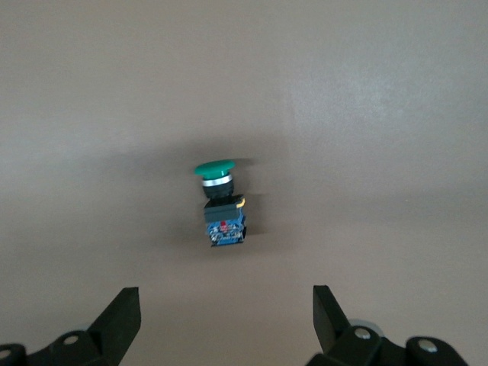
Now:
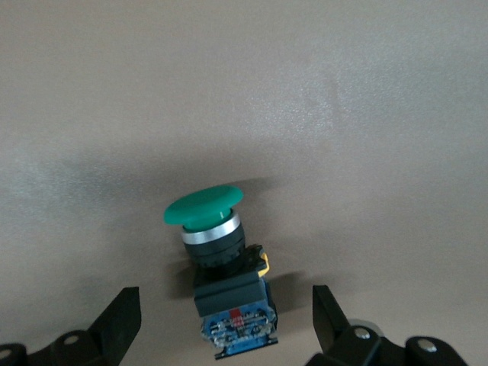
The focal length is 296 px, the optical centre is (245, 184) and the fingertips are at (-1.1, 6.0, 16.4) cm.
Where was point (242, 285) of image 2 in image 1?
[228, 210]
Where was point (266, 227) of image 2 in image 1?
[247, 186]
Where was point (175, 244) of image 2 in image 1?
[197, 186]
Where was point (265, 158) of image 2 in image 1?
[254, 147]
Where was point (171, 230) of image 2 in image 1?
[196, 179]
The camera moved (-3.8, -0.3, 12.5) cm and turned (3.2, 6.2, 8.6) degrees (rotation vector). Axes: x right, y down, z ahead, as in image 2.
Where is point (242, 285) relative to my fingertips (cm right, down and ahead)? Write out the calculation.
Match in image 1: (228, 210)
Lens distortion: small
With the camera's turn undone = (228, 210) rotated by (-3.2, -6.2, -8.6) degrees = (201, 232)
Shift in y = 232 − 285 = -53 px
Pixels from centre = 232 − 184 = 48 px
Depth = (focal length × move down − pixels from centre × move ahead) ÷ shift = (296 × (-0.3) − 48 × 12.5) ÷ (-53) = (-88.8 − 600) ÷ (-53) = -688.8 ÷ (-53) = 13.0 cm
Right of the camera = (x − centre x) × depth ÷ focal length = (242 − 245) × 13.0 ÷ 296 = -0.1 cm
Down from the camera = (y − centre y) × depth ÷ focal length = (285 − 184) × 13.0 ÷ 296 = 4.4 cm
From the fingertips = (right, down, depth) − fingertips = (-0.1, 4.4, 13.0) − (-1.1, 6.0, 16.4) = (1.0, -1.6, -3.4) cm
Is that point where the fingertips would close? no
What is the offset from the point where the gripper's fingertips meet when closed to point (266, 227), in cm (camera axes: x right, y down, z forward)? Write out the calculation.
Match in image 1: (247, 186)
Lens distortion: small
With the camera's turn undone = (247, 186) rotated by (-3.2, -6.2, -8.6) degrees = (216, 205)
Shift in x = 216 − 266 = -50 px
Pixels from centre = 216 − 245 = -29 px
Depth = (focal length × move right − pixels from centre × move ahead) ÷ shift = (296 × (-3.8) − (-29) × 12.5) ÷ (-50) = (-1124.8 − (-362.5)) ÷ (-50) = -762.3 ÷ (-50) = 15.2 cm
Right of the camera = (x − centre x) × depth ÷ focal length = (266 − 245) × 15.2 ÷ 296 = 1.1 cm
Down from the camera = (y − centre y) × depth ÷ focal length = (227 − 184) × 15.2 ÷ 296 = 2.2 cm
From the fingertips = (right, down, depth) − fingertips = (1.1, 2.2, 15.2) − (-1.1, 6.0, 16.4) = (2.2, -3.8, -1.2) cm
Is that point where the fingertips would close? no
